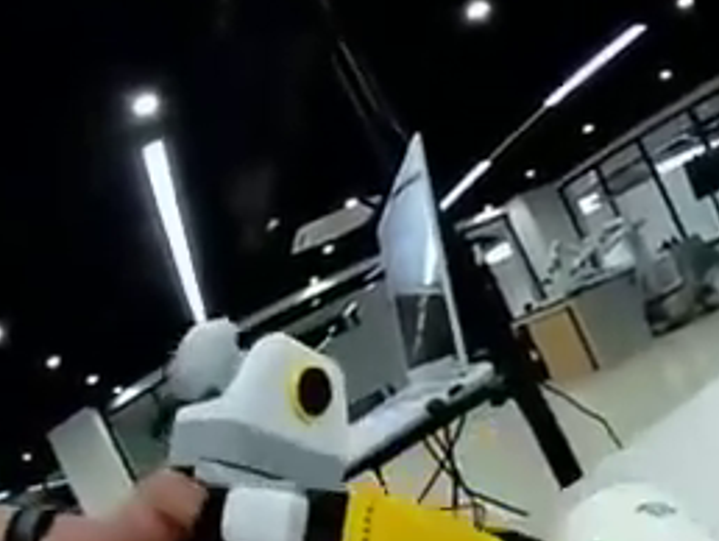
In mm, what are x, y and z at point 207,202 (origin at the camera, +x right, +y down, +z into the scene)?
(-1135, -544, 4230)

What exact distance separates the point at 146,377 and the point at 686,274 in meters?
5.437

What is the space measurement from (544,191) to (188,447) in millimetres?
5543

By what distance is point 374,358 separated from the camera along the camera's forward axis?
5805 millimetres

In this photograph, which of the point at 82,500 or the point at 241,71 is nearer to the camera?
the point at 241,71

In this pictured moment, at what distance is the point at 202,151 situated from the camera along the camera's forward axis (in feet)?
12.063

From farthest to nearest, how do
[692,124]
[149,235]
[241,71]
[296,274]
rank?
[296,274] > [692,124] > [149,235] > [241,71]

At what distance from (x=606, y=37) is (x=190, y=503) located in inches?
182.72

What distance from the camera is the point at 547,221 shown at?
5.375 m

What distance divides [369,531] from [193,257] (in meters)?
4.682

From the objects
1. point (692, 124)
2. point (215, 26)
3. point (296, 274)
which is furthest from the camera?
point (296, 274)

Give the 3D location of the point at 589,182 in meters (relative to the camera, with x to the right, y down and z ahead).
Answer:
(2.101, -0.907, 5.273)

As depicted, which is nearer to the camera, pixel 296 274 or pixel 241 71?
pixel 241 71

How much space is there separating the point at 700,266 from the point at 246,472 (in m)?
5.349

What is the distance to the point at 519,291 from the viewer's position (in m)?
5.347

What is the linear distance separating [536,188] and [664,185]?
1212 mm

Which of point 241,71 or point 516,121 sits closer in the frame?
point 241,71

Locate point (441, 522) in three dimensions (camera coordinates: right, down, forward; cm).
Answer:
(2.0, 6.7, 14.5)

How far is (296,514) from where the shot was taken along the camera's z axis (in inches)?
6.70

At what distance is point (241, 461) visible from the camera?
0.228 meters

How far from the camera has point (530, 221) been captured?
5411 millimetres

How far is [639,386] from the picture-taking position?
3482 millimetres

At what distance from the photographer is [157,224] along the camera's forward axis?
4032 millimetres
